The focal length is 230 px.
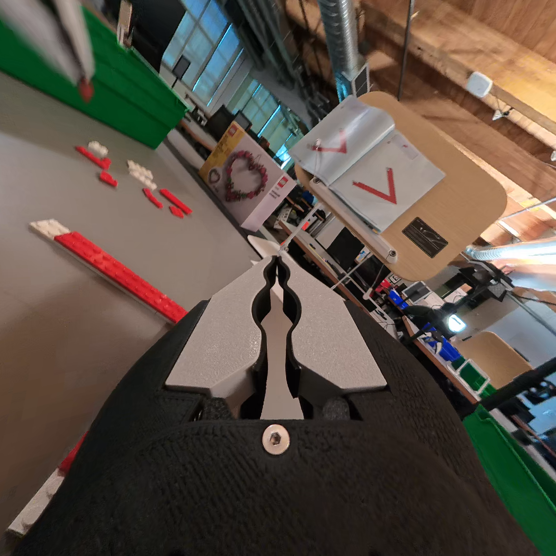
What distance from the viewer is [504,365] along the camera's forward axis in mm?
1376

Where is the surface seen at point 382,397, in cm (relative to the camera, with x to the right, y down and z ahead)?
(2.8, 3.2, 6.2)

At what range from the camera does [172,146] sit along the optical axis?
0.568m

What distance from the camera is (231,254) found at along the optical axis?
0.355m

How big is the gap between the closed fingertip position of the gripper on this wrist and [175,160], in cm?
47.1

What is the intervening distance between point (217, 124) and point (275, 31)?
3.079 metres

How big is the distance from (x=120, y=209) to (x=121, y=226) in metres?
0.029

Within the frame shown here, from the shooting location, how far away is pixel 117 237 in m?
0.207

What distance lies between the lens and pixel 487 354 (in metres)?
1.421

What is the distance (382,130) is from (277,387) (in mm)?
464

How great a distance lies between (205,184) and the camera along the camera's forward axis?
20.98 inches

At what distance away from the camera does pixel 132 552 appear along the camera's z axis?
3.7 centimetres

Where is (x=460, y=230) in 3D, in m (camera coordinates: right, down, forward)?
(0.318, -0.083, 0.406)

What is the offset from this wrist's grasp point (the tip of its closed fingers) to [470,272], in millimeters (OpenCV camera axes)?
(1173, -17, 1270)

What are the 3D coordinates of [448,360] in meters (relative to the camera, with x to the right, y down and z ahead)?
(1.240, 0.599, 1.695)

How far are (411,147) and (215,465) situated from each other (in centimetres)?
53.5

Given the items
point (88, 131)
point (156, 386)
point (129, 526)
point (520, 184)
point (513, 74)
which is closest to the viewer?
point (129, 526)

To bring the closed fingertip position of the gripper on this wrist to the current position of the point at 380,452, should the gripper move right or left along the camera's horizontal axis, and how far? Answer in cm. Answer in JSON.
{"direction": "right", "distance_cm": 2.2}

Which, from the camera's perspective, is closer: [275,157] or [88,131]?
[88,131]

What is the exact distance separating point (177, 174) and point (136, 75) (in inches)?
5.75

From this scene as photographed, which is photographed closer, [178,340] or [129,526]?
[129,526]

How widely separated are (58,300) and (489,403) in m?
0.686

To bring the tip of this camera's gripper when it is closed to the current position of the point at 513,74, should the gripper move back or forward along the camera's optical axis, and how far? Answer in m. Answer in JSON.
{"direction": "forward", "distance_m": 2.272}

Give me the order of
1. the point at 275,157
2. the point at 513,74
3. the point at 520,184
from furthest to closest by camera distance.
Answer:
the point at 275,157
the point at 520,184
the point at 513,74

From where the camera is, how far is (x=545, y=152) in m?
3.111

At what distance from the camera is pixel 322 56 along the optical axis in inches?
196.57

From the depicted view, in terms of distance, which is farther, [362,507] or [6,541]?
[6,541]
